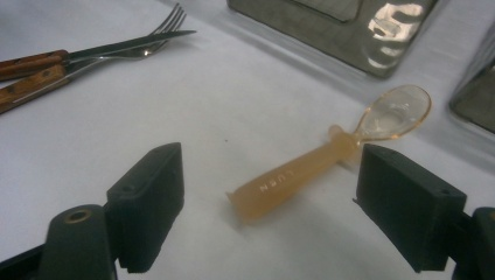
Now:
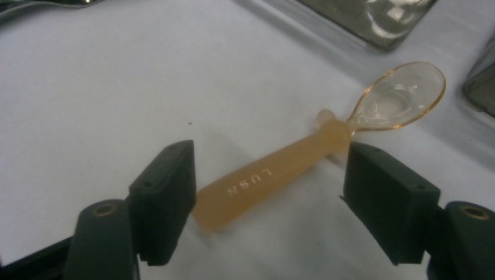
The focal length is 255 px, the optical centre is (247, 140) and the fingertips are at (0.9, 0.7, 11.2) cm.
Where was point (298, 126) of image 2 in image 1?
[312, 139]
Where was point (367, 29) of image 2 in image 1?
[364, 63]
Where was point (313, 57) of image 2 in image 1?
[322, 86]
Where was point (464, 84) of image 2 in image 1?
[450, 101]
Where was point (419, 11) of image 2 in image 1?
[403, 46]
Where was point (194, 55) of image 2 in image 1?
[227, 89]
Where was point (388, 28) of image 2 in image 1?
[381, 61]
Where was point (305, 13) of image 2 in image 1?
[314, 53]
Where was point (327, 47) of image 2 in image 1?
[333, 78]
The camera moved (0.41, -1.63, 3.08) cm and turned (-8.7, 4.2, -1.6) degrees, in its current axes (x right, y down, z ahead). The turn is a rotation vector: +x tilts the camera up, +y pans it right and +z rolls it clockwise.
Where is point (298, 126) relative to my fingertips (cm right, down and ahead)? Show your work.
Same point in image 1: (312, 139)
Lens distortion: small
Corrected for the turn = (312, 139) rotated by (8.7, -4.2, 1.6) degrees = (294, 102)
Parallax in y = 102 − 126 = -24 px
Pixels from centre = 102 − 140 = -38 px
Depth = (focal length × move down − pixels from centre × move ahead) / parallax = (255 × (-1.63) − (-38) × 3.08) / (-24) = (-415.65 − (-117.04)) / (-24) = -298.61 / (-24) = 12.4 cm
Right of the camera = (x − centre x) × depth / focal length = (298 − 247) × 12.4 / 255 = 2.5 cm
Down from the camera = (y − centre y) × depth / focal length = (126 − 140) × 12.4 / 255 = -0.7 cm
From the fingertips = (right, down, depth) − fingertips = (2.5, -0.7, 12.4) − (0.9, 0.7, 11.2) = (1.6, -1.4, 1.2) cm
Would the fingertips close on that exact spot? no
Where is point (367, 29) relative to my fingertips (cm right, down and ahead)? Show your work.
Same point in image 1: (364, 63)
Lens distortion: small
Corrected for the turn = (364, 63) rotated by (8.7, -4.2, 1.6) degrees = (351, 25)
Parallax in x = 351 − 367 = -16 px
Pixels from centre = 351 − 247 = 104 px
Depth = (focal length × move right − pixels from centre × move ahead) / parallax = (255 × 0.41 − 104 × 3.08) / (-16) = (104.55 − 320.32) / (-16) = -215.77 / (-16) = 13.5 cm
Right of the camera = (x − centre x) × depth / focal length = (367 − 247) × 13.5 / 255 = 6.4 cm
Down from the camera = (y − centre y) × depth / focal length = (29 − 140) × 13.5 / 255 = -5.9 cm
From the fingertips = (right, down, depth) − fingertips = (6.4, -5.9, 13.5) − (0.9, 0.7, 11.2) = (5.5, -6.6, 2.3) cm
Would the fingertips close on that exact spot? no
